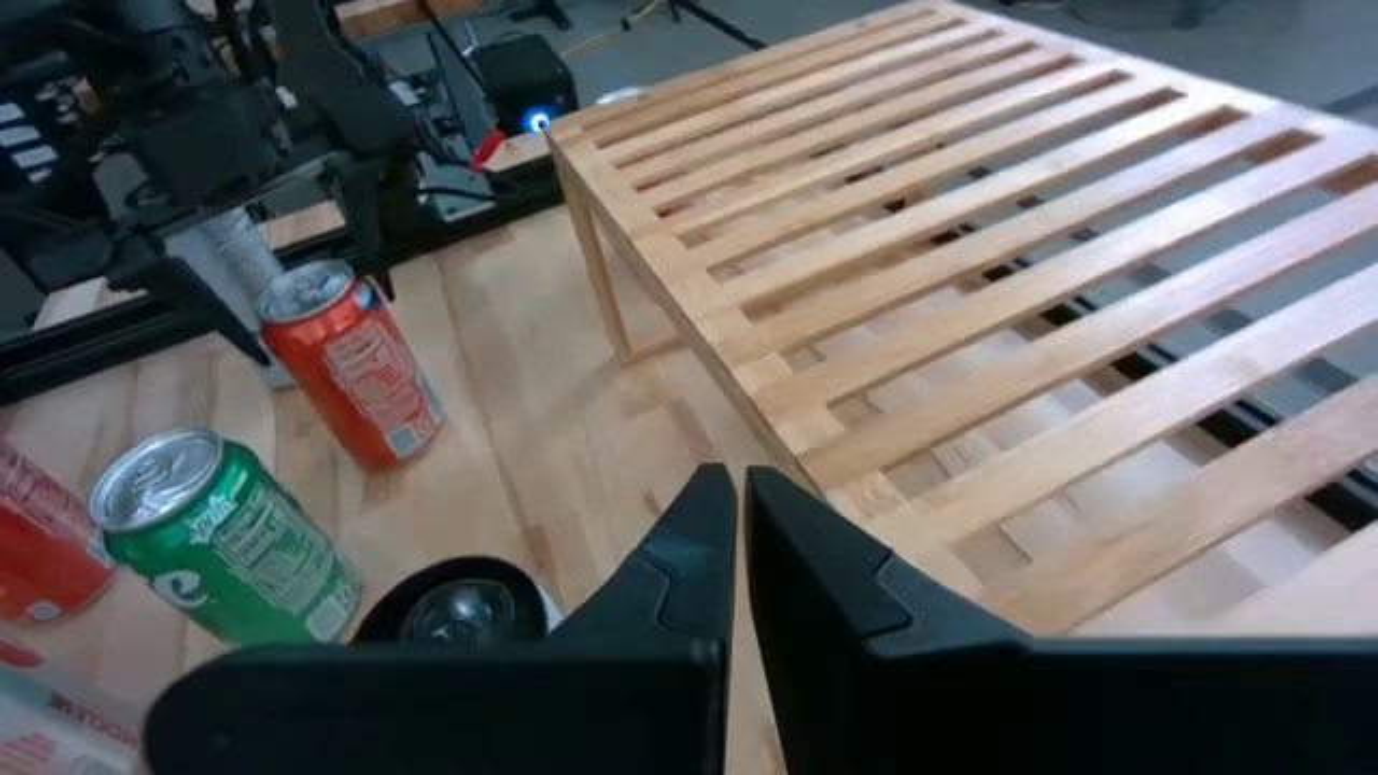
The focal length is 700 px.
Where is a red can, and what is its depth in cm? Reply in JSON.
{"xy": [332, 336], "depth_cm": 38.0}
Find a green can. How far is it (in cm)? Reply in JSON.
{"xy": [212, 534], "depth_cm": 28.7}
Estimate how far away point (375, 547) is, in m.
0.403
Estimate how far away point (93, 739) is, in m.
0.306
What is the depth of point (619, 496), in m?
0.400
